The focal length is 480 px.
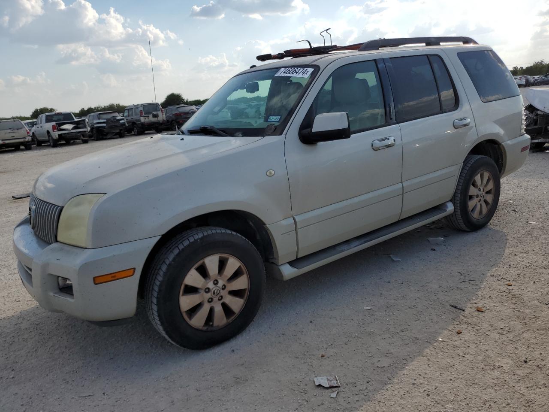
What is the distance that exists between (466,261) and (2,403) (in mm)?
3740

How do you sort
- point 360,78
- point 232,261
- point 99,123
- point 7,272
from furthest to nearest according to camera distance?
point 99,123 → point 7,272 → point 360,78 → point 232,261

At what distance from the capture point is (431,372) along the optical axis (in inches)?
109

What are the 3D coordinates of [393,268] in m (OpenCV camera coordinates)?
(1.08, 0.57, 4.35)

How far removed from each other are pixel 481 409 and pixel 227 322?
1.61m

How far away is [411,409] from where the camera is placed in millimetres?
2479

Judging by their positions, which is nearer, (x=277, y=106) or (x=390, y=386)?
(x=390, y=386)

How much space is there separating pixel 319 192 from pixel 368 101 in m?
0.96

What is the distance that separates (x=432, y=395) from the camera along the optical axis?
257cm

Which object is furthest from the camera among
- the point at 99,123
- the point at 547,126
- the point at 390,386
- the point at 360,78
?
the point at 99,123

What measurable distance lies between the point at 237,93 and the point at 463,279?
2.48 metres

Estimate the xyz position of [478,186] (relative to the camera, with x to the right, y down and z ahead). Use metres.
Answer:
(2.07, -0.20, 4.89)

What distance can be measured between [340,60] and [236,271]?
1.91 m

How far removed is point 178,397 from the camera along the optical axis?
2.75 m

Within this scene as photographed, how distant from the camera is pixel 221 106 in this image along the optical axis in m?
4.21

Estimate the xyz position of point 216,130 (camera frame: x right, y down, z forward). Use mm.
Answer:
(-456, -595, 3807)

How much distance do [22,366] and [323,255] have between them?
223 centimetres

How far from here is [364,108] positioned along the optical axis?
3943 millimetres

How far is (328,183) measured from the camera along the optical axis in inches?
142

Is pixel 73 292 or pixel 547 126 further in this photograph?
pixel 547 126

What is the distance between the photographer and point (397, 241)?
199 inches

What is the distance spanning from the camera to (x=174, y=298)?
117 inches

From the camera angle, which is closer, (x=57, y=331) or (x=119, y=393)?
(x=119, y=393)
